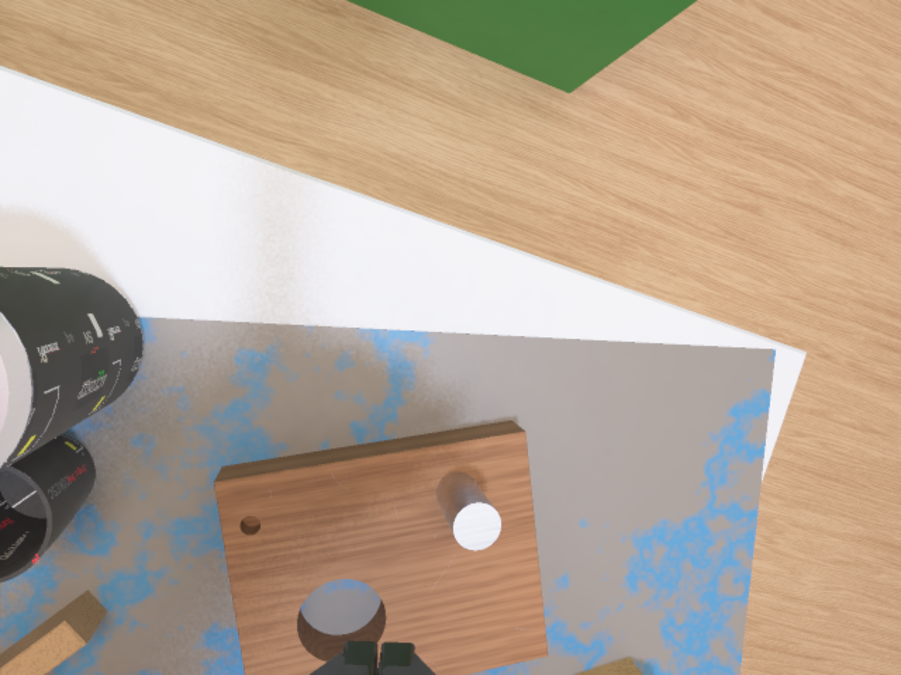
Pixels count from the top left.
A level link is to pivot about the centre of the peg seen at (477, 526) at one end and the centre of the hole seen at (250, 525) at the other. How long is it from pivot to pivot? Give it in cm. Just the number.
9.4
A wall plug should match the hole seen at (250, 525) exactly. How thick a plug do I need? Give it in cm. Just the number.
0.9
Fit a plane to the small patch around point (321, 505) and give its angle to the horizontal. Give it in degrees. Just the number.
0
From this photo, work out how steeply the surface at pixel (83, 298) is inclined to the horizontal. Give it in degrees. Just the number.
90
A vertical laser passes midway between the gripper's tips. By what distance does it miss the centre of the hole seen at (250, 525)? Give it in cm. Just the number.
5.2
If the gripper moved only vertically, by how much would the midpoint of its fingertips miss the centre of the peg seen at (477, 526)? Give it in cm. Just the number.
5.2
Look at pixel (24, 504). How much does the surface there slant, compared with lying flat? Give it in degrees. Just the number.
1
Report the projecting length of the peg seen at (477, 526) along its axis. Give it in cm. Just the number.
4.2
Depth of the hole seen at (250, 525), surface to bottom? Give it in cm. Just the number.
1.0
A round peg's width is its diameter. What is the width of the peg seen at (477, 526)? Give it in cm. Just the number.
2.0
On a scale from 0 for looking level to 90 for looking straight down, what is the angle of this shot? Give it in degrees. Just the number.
78
